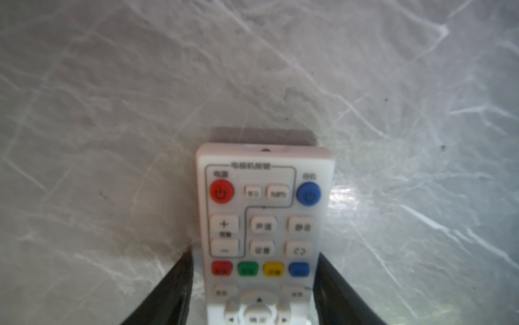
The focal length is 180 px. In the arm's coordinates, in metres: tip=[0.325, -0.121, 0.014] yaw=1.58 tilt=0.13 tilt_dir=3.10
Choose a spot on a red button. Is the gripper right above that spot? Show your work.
Red button: at (220, 190)
Where the gripper would land: (251, 264)
Offset right in the picture: about -0.011 m
Offset up in the picture: about 0.049 m
Picture right, in the arm's axes = (cos(yaw), sin(yaw)) = (cos(1.58), sin(1.58)) = (-0.009, 1.000)
Picture up, in the arm's axes = (-sin(yaw), cos(yaw)) = (-1.000, -0.009)
Move = offset right * picture right + offset up * picture up = -0.011 * (-0.009, 1.000) + 0.049 * (-1.000, -0.009) = (-0.049, -0.011) m
Goal = tip + move = (0.325, -0.121) + (-0.049, -0.011) = (0.276, -0.132) m
Length of the move = sqrt((-0.049)^2 + (-0.011)^2) = 0.050 m
Lined up (within 0.02 m)? 0.050 >= 0.02, so no
